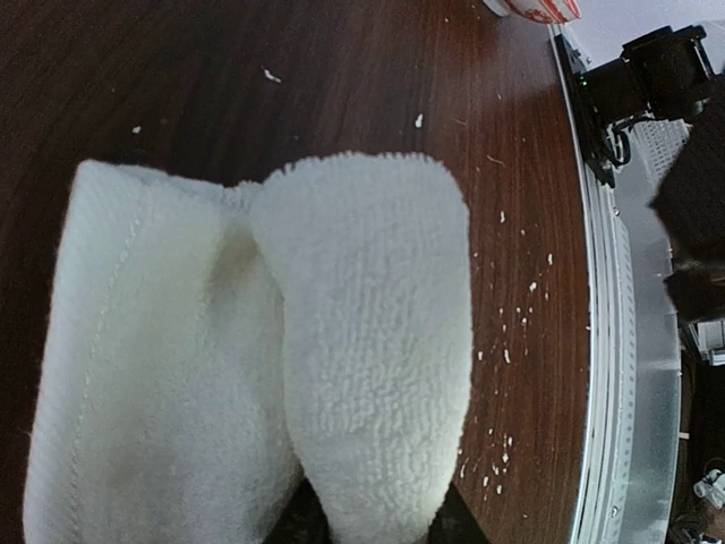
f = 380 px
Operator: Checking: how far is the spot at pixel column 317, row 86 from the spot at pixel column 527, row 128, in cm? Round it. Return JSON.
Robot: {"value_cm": 16}
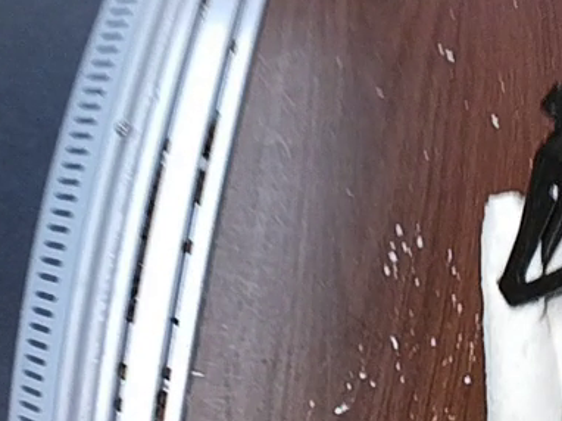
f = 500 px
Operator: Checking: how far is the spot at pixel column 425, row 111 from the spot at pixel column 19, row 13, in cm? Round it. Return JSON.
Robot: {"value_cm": 34}
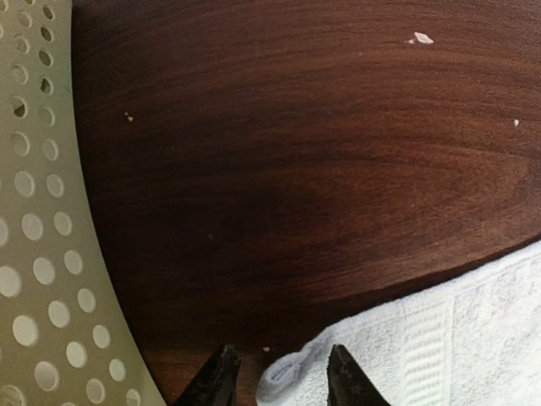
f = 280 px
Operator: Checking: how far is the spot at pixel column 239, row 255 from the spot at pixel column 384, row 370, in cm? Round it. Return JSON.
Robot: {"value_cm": 8}
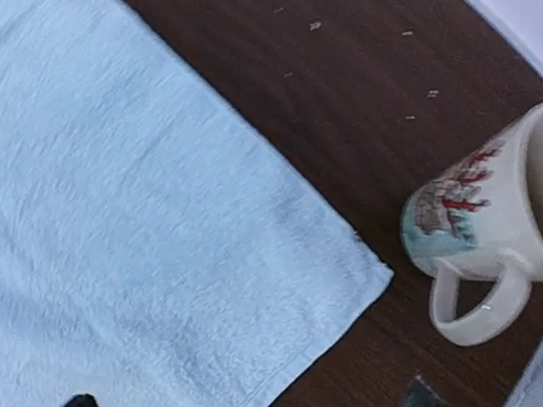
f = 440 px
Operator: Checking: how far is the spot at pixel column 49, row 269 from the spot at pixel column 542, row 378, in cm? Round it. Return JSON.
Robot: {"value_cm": 41}
